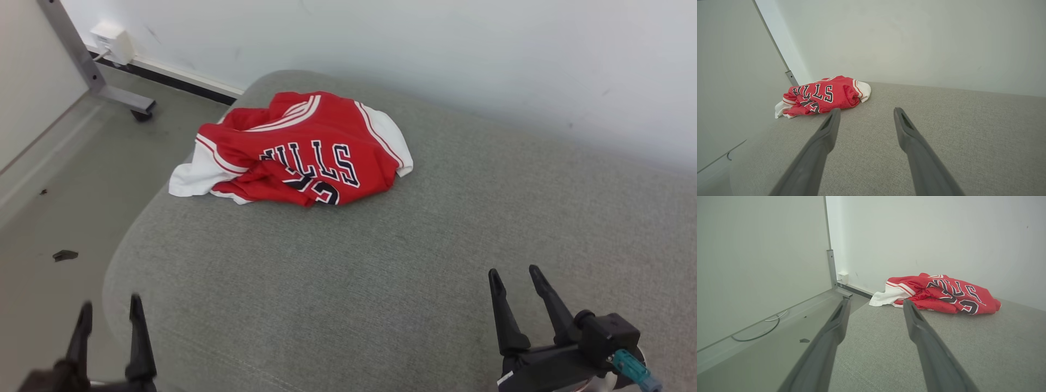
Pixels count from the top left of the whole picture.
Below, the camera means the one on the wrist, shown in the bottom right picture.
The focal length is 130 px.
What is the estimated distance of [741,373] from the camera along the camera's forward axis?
0.582 m

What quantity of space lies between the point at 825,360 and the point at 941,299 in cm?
34.2

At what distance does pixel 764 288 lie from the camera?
737mm

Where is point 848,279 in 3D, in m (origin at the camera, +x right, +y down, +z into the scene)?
(-0.199, -0.089, 1.177)

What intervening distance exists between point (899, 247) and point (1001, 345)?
65.8 cm

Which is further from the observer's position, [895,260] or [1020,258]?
[895,260]

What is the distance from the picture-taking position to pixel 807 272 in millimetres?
901

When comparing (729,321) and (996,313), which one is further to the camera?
(729,321)

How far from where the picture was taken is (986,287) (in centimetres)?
61.3

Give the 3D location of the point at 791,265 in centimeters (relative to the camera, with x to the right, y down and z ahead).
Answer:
(-49.0, -14.8, 80.9)

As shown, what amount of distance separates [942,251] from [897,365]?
62.2cm

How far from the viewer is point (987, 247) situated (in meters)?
0.562

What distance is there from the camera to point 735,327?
67.9 centimetres

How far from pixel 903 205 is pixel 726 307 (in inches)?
41.06

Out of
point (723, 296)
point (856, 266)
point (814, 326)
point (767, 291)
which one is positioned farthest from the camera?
point (856, 266)

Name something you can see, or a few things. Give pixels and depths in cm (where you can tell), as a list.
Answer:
- garment (942,294): 34.5 cm
- cable (762,335)

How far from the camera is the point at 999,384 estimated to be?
0.669ft

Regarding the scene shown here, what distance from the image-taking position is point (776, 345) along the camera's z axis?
2.381 ft
